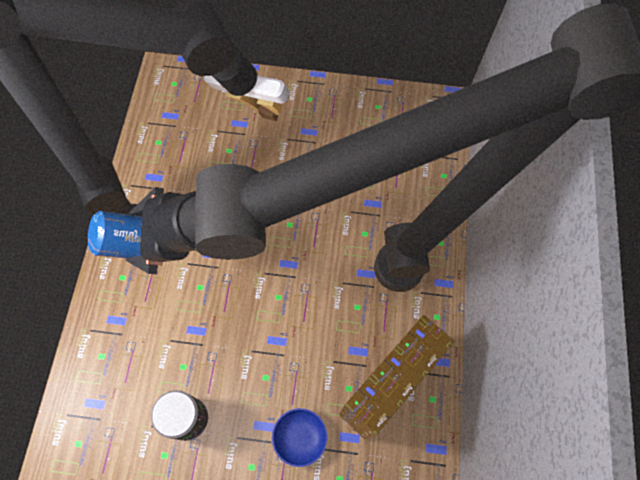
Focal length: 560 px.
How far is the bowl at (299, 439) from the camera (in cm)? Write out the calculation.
Real span ≈ 9.5 cm
Opposite edges: (299, 408), (299, 466)
Span in the image = 466 − 408 = 58 px
Distance from the camera = focal length × real span / span in the image = 560 × 9.5 / 58 = 91.7 cm
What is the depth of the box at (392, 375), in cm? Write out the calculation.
Real span ≈ 6.0 cm
Opposite edges: (380, 364), (411, 392)
Span in the image = √((411 − 380)² + (392 − 364)²) = 42 px
Distance from the camera = focal length × real span / span in the image = 560 × 6.0 / 42 = 80.0 cm
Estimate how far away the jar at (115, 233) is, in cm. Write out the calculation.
Real span ≈ 6.3 cm
Opposite edges: (115, 213), (115, 256)
Span in the image = 256 − 213 = 43 px
Distance from the camera = focal length × real span / span in the image = 560 × 6.3 / 43 = 82.0 cm
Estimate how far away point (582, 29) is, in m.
0.53
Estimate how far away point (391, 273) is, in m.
0.99
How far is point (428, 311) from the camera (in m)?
1.07
